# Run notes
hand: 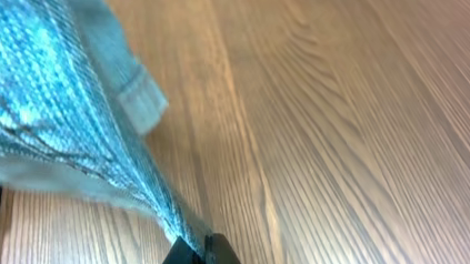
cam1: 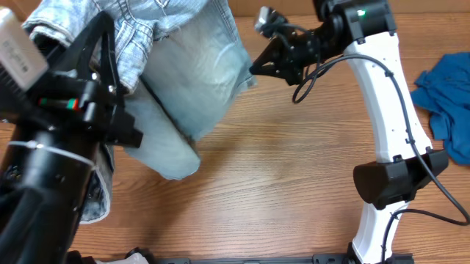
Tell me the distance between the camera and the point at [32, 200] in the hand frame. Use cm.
Around 47.6 centimetres
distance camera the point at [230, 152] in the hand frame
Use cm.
Around 45.2 centimetres
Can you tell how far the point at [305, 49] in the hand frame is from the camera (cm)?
Around 50.1 centimetres
